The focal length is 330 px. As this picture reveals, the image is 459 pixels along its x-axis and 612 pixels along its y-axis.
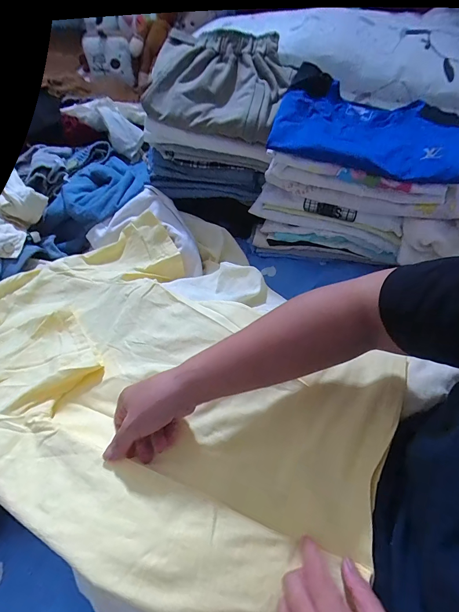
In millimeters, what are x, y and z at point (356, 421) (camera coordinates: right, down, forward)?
(138, 125, 354)

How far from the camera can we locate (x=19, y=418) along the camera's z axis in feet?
1.333

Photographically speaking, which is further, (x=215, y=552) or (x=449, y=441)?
(x=215, y=552)

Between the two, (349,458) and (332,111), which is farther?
(332,111)

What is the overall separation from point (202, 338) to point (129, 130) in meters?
0.621

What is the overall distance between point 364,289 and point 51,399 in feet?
1.318

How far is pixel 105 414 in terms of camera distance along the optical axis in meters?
0.428

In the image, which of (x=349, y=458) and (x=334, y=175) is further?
(x=334, y=175)

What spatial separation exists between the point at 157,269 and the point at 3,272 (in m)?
0.255

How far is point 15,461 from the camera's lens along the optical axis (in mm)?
372

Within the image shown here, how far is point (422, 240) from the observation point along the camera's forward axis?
517 mm

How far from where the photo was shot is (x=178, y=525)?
1.021 feet

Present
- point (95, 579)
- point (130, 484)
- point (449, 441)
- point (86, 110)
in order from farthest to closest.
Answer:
point (86, 110) > point (130, 484) > point (95, 579) > point (449, 441)

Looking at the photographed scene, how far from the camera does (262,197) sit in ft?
1.983

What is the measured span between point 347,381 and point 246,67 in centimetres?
55.7

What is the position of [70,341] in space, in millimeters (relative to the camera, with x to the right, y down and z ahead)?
(-239, 54, 489)

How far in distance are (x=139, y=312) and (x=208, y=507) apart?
0.929 ft

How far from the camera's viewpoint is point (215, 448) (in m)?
0.380

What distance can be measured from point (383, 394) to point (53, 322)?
47.0cm

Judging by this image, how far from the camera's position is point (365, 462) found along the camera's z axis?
33.5cm

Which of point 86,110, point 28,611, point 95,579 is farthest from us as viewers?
point 86,110

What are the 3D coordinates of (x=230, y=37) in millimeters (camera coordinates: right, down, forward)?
(2, -468, 568)

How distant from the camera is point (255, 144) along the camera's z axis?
1.854 ft
